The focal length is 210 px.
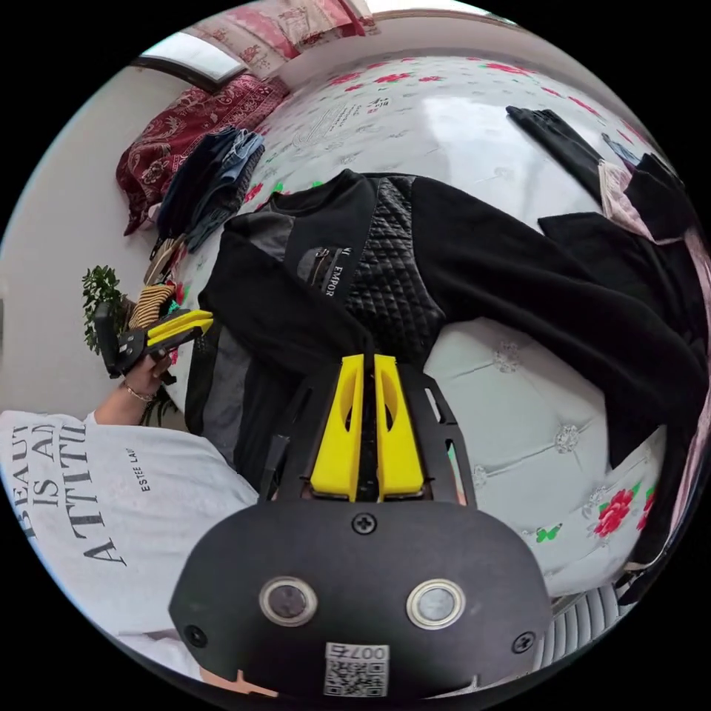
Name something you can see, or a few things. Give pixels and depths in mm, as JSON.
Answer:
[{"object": "shirt", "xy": [385, 245], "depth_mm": 235}]

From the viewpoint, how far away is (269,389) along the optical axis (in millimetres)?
305

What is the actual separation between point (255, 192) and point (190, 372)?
0.526 metres

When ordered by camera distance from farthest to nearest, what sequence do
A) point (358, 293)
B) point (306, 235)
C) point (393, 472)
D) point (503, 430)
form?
1. point (306, 235)
2. point (358, 293)
3. point (503, 430)
4. point (393, 472)

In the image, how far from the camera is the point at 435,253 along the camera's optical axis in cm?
20.9

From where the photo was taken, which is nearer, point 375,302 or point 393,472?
point 393,472

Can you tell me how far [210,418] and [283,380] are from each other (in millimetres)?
236

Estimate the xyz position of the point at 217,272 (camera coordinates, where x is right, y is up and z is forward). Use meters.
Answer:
(-0.320, 0.207, 0.388)

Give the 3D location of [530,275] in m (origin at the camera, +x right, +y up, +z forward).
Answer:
(0.181, 0.092, 0.162)

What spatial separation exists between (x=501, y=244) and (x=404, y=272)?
120 mm

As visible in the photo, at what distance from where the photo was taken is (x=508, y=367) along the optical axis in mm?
182

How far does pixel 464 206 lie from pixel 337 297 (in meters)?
0.204

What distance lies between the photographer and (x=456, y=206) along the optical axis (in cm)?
20.0

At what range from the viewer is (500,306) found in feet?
0.576

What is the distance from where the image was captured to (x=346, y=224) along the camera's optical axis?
26.5cm

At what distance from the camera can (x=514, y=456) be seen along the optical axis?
17.0cm

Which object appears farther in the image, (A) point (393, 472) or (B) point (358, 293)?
(B) point (358, 293)

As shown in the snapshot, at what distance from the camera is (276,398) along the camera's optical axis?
0.298 m
